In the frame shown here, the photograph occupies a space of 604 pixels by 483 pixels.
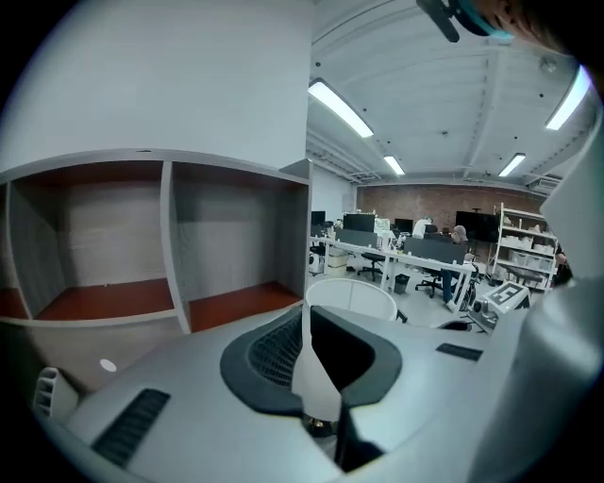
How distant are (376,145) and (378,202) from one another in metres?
2.297

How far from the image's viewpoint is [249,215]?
35.3cm

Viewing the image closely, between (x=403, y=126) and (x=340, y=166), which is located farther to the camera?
(x=340, y=166)

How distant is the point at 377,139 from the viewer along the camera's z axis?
96.56 inches

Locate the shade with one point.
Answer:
[363,295]

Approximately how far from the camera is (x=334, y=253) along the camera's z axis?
116.09 inches

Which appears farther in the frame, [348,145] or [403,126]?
[348,145]

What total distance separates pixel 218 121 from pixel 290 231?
33.1 centimetres

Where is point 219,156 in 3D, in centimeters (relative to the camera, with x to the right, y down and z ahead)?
(-19.4, -19.1, 27.4)

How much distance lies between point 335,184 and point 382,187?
1.709m

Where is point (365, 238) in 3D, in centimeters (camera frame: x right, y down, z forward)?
(103.0, -0.6, 225.0)

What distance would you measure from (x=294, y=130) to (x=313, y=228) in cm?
278.5

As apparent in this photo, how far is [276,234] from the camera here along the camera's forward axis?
1.350 feet

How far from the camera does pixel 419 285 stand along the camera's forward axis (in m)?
2.209

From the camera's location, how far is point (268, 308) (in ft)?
0.945

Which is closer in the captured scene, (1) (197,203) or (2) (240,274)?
(1) (197,203)

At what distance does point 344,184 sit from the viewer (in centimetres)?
479.1

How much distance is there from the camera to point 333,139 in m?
2.674
